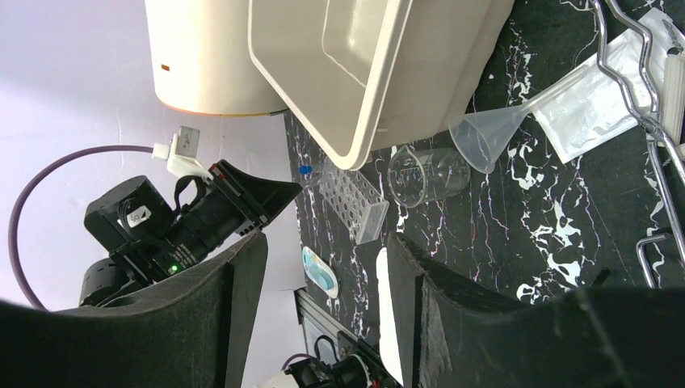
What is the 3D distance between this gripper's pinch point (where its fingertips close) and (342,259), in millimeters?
519

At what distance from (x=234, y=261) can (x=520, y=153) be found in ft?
0.951

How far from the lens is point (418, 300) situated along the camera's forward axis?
0.292 feet

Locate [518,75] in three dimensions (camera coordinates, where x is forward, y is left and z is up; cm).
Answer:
(30.3, -15.3, 10.6)

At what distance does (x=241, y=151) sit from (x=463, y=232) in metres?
0.566

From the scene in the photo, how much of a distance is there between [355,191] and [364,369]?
334 mm

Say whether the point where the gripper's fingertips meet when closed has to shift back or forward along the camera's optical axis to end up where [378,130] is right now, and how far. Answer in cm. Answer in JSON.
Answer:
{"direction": "forward", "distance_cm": 12.2}

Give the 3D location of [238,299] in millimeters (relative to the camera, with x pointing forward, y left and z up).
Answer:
(109, 33, -32)

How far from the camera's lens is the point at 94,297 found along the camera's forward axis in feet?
1.128

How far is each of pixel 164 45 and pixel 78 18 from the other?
267 mm

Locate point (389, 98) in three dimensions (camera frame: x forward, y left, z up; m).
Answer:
(0.263, -0.035, 0.075)

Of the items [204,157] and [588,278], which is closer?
[588,278]

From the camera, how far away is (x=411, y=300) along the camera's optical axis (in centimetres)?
9.8

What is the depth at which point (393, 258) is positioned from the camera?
0.424ft

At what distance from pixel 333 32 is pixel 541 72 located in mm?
299

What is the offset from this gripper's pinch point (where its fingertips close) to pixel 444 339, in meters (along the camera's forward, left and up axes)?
(-0.081, -0.028, -0.010)

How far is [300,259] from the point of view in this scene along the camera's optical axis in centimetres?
90.5

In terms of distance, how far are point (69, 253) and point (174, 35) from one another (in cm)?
47.1

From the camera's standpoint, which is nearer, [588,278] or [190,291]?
[190,291]

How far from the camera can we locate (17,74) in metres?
0.593

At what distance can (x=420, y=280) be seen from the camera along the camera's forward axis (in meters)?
0.090

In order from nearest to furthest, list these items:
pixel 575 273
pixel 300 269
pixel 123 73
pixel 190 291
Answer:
pixel 190 291
pixel 575 273
pixel 123 73
pixel 300 269

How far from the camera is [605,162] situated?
0.257 metres

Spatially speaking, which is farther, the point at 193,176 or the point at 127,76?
the point at 127,76

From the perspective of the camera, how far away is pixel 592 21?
0.248 meters

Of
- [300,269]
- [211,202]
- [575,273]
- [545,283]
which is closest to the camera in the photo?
[575,273]

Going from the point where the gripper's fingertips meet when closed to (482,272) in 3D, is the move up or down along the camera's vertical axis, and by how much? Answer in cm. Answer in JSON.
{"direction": "down", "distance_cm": 6.3}
